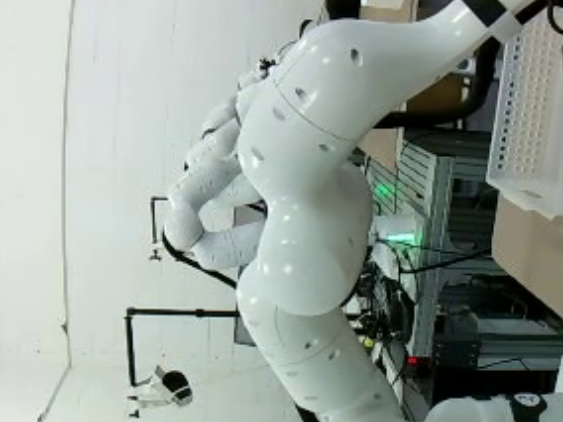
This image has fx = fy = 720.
Operator: Tell me the distance from the viewpoint to point column 119, row 266.
Robot: Roughly 17.1 ft
Operator: Depth comparison between point column 6, row 278 and point column 540, row 373: which is farther?
Robot: Point column 6, row 278
Operator: What's the z-distance of point column 415, row 272 from the camera?
Robot: Roughly 6.6 ft
Operator: So how far away from us is point column 135, row 169 in this picture?
Robot: Roughly 16.7 ft
Operator: How far back from the lens is point column 423, row 228?
Robot: Roughly 6.6 ft
